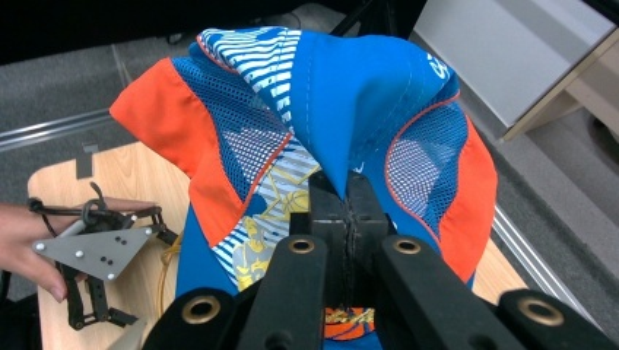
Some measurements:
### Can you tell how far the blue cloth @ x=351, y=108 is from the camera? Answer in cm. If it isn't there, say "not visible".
Around 9.6 centimeters.

